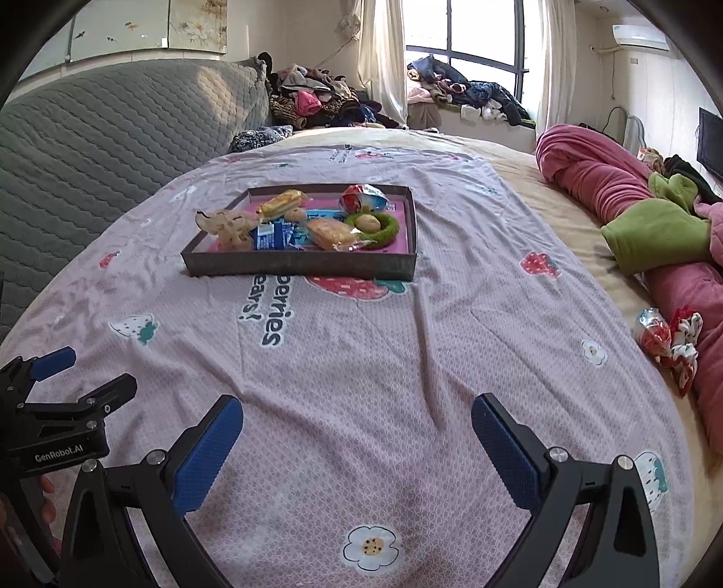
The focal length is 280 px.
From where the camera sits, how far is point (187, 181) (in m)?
0.633

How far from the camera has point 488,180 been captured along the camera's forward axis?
58.3 cm

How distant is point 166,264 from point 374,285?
313mm

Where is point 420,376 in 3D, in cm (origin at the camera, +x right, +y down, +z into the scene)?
(4.6, 4.5, 20.1)

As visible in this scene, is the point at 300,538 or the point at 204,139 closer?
the point at 300,538

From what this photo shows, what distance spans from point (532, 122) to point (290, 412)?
327.1cm

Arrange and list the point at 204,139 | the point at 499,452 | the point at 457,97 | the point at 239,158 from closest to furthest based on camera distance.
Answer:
the point at 499,452, the point at 239,158, the point at 204,139, the point at 457,97

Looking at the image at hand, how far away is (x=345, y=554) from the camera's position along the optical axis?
11.2cm

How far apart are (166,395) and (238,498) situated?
0.114 m

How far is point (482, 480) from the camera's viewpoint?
14.2 centimetres

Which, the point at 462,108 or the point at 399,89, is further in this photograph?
the point at 462,108

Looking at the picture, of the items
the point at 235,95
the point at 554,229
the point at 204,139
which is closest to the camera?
the point at 554,229

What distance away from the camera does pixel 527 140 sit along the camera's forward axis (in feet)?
6.722

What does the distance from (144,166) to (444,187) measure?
3.003 ft

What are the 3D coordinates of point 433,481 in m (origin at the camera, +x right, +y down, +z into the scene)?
(0.045, 0.101, 0.145)

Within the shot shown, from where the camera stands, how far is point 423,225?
0.398m

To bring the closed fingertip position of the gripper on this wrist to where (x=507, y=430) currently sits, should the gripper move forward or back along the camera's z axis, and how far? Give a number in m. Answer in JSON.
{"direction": "back", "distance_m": 0.047}

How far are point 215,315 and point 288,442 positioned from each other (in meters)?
0.166

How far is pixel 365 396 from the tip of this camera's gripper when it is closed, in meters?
0.063

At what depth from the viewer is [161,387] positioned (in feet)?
0.620

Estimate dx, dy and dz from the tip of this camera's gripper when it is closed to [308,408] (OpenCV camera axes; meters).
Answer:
(-0.036, 0.026, 0.052)

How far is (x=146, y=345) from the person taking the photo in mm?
225

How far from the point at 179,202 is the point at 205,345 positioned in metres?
0.516

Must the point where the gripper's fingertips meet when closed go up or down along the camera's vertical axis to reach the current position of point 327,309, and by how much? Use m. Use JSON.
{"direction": "up", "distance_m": 0.043}

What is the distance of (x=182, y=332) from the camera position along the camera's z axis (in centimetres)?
23.9

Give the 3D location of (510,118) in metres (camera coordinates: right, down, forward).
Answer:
(1.510, -1.972, 1.935)

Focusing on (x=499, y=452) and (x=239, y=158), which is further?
(x=239, y=158)
